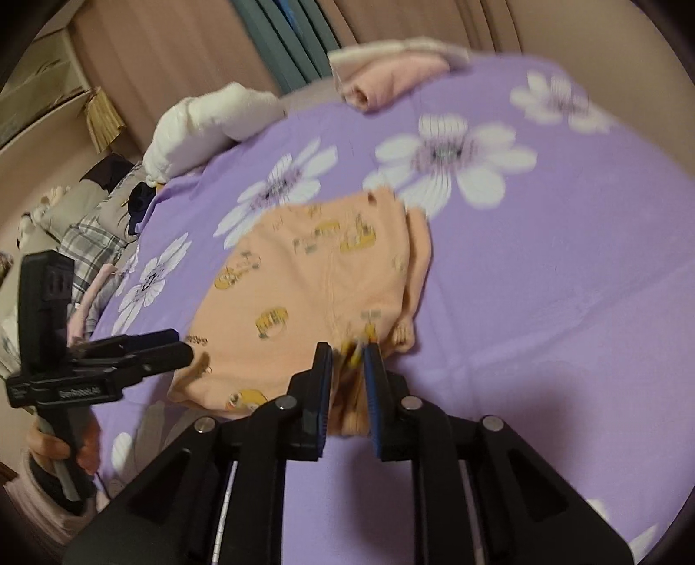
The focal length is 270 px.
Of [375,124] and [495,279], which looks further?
[375,124]

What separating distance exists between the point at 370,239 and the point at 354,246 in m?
0.013

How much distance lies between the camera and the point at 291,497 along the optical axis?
119 mm

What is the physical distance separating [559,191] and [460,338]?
0.184m

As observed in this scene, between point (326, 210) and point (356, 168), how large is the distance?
0.455 ft

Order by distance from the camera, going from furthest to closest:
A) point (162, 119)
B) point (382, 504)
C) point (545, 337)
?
1. point (162, 119)
2. point (545, 337)
3. point (382, 504)

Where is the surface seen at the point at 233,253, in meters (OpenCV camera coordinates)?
(-0.118, -0.032, 0.257)

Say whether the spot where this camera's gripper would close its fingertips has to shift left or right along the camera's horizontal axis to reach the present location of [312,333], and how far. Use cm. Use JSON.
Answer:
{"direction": "left", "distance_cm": 2.4}

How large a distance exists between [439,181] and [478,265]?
12.9 cm

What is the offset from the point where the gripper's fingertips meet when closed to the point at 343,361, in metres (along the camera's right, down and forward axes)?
(-0.004, 0.005, 0.012)

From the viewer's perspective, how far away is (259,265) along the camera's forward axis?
0.745 feet

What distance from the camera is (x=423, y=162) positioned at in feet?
0.975

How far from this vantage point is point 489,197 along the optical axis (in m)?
0.217

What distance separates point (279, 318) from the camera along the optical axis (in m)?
0.179

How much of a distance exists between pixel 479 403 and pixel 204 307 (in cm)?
22.5

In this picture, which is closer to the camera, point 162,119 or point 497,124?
point 497,124

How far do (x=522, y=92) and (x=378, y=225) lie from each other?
469 mm

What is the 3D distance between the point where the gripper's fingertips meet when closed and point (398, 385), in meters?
0.042

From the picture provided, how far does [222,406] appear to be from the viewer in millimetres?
148

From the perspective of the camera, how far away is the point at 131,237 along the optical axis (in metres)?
0.780

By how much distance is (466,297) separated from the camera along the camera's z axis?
16.5 centimetres

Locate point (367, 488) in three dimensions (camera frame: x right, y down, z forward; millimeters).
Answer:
(10, 110, 112)

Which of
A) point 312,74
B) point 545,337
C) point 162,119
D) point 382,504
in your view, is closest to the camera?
point 382,504

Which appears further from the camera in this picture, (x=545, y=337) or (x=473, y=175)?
(x=473, y=175)

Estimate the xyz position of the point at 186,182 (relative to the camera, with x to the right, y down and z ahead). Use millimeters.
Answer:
(-448, -281, 598)

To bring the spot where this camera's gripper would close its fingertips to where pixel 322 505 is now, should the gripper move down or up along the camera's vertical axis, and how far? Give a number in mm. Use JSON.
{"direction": "down", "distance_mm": 88}

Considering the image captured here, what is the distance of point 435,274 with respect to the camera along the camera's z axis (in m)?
0.187
